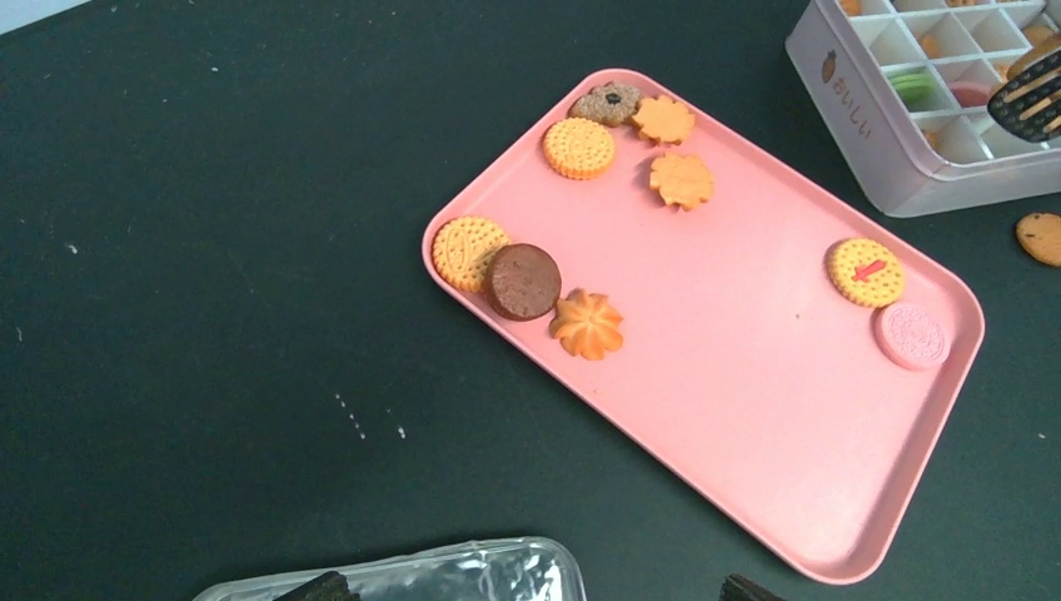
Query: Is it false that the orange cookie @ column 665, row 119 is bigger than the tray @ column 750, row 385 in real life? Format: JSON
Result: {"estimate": "yes"}
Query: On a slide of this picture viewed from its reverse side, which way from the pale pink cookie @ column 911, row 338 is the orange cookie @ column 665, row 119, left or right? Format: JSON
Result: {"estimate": "right"}
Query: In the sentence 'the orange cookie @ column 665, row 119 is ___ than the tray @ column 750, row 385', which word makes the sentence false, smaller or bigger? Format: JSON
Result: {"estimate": "bigger"}
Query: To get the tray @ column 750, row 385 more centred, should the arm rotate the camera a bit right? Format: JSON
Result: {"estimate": "yes"}
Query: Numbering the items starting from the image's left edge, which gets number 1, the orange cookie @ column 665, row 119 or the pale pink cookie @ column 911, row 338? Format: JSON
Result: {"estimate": "the orange cookie"}
